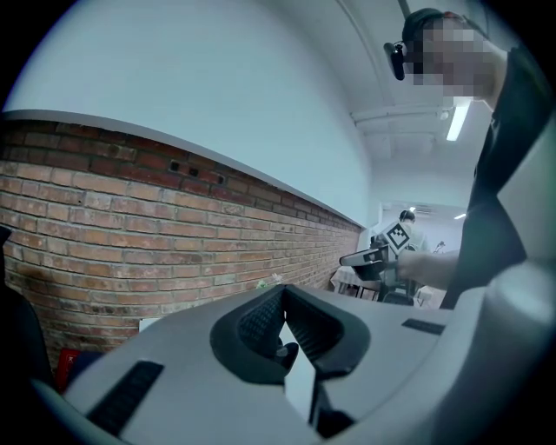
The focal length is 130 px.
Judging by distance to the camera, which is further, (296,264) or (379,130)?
(379,130)

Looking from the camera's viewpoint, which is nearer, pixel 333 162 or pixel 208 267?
pixel 208 267

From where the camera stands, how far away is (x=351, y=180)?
143.4 centimetres

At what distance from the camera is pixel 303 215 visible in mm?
1018

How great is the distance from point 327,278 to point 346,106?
2.285 m

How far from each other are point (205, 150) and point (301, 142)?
0.540 m

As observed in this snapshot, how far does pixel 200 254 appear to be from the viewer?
1.661ft

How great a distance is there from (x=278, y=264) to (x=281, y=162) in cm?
64.2

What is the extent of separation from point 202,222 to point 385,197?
3.433 metres

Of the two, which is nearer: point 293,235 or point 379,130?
point 293,235

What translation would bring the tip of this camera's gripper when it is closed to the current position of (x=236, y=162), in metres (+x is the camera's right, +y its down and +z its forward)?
(-0.172, -0.278, 0.351)

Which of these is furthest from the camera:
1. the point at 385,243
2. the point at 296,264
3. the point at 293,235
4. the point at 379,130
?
the point at 379,130

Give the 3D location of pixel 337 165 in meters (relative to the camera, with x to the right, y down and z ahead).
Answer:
(0.524, -0.513, 1.081)

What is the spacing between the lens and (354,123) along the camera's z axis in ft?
4.933

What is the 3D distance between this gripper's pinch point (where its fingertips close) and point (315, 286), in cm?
145.6

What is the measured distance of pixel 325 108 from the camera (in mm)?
873

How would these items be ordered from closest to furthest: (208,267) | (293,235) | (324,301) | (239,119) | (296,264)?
(324,301)
(239,119)
(208,267)
(293,235)
(296,264)

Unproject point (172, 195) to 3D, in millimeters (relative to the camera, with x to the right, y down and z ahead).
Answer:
(-405, -101, 409)

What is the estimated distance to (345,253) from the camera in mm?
1999

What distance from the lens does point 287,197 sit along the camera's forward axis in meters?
0.863

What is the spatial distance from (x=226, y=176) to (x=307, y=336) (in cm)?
62.0

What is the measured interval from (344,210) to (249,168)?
1.155 m

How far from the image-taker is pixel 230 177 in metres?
0.572

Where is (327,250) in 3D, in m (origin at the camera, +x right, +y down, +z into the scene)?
(0.539, 0.329, 1.426)

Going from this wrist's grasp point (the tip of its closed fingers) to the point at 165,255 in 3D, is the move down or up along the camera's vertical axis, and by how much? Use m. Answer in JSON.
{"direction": "down", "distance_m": 0.079}

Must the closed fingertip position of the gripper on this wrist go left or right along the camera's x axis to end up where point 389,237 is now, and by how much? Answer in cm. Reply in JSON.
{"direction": "right", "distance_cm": 27.7}

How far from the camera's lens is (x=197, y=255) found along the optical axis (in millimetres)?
499
